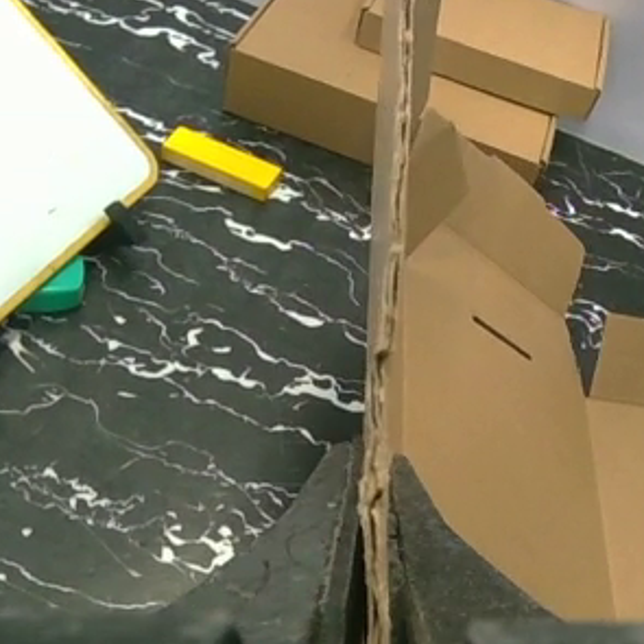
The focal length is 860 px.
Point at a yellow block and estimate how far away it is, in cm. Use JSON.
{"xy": [191, 151], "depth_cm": 64.5}
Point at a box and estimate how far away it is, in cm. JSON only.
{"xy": [302, 77], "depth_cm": 66.1}
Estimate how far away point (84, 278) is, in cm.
55.9
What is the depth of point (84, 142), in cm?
56.8
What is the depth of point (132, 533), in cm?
46.2
